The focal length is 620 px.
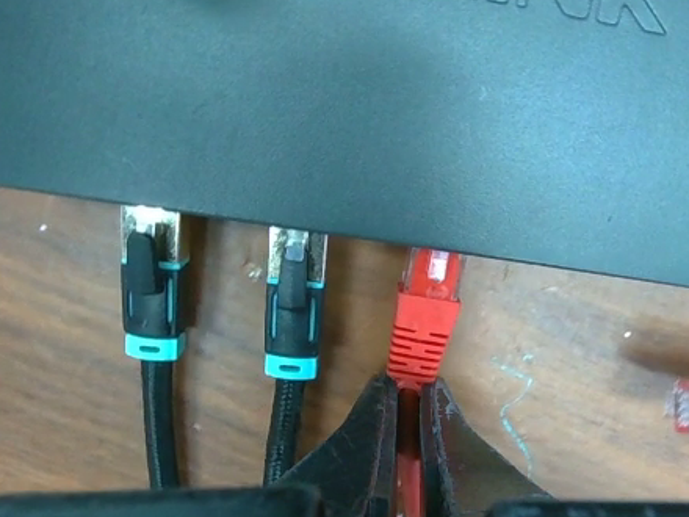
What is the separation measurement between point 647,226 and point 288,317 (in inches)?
2.95

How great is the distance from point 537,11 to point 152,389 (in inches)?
4.41

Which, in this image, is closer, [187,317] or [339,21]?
[339,21]

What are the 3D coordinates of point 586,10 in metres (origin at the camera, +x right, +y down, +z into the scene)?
(0.042, -0.043, 0.105)

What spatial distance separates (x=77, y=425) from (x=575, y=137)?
0.432ft

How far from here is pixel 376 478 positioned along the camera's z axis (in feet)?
0.27

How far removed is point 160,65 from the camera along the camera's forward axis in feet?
0.37

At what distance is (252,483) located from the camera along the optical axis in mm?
157

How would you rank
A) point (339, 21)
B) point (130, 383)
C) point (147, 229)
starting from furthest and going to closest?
1. point (130, 383)
2. point (147, 229)
3. point (339, 21)

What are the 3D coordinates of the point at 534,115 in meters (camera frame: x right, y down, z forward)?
(0.034, -0.026, 0.109)

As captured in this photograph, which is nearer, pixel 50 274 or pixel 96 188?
pixel 96 188

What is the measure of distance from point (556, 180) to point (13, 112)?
0.10 metres

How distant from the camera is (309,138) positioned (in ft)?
0.37

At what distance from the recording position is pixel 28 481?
15.9cm

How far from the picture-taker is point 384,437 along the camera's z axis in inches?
3.94

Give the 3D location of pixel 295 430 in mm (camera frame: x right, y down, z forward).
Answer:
(-12, 41, 145)

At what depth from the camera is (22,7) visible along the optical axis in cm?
11.1

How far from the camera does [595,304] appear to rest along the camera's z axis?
142mm

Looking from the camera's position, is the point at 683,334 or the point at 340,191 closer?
the point at 340,191

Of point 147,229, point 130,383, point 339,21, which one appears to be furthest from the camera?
point 130,383

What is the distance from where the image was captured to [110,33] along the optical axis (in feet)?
0.36

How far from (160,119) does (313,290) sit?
0.04 meters

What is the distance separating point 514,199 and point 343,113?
1.36 inches
